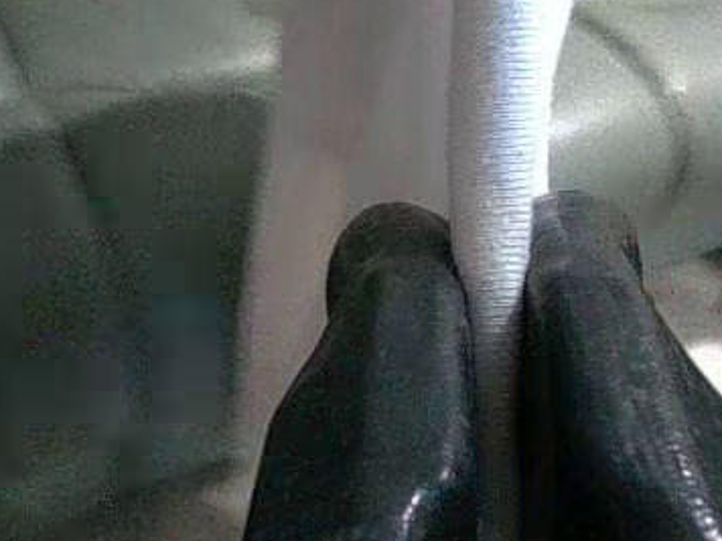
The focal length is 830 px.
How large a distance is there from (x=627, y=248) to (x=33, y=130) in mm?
593

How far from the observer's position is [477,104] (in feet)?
0.228

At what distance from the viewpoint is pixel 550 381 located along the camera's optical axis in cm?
6.4

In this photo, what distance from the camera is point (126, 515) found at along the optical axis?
854mm

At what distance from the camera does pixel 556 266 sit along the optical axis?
0.070 metres

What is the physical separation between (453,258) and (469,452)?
2.0 cm

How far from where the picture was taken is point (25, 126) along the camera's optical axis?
1.984ft

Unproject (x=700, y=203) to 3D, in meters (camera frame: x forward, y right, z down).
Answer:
(0.844, 0.361, -0.071)

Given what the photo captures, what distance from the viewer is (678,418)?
2.31 inches

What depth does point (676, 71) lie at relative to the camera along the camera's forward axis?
796 millimetres

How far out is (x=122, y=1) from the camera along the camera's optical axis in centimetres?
75.7

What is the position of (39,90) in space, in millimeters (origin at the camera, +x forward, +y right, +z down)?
(661, -256, -145)

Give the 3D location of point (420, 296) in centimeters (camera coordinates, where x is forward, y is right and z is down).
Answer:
(6.8, 0.5, 0.2)

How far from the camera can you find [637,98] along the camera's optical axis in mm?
760
